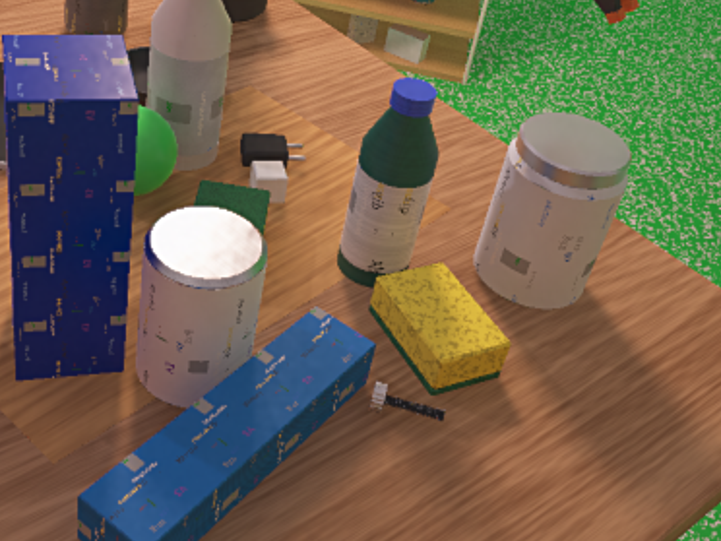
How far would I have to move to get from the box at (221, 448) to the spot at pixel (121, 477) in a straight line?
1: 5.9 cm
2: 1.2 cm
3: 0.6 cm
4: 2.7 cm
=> 1
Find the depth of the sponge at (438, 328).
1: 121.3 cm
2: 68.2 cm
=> 2
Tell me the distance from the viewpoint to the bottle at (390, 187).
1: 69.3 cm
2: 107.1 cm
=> 1
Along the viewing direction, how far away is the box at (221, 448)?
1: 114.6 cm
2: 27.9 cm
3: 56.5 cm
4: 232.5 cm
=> 3
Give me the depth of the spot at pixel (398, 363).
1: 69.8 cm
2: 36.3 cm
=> 1
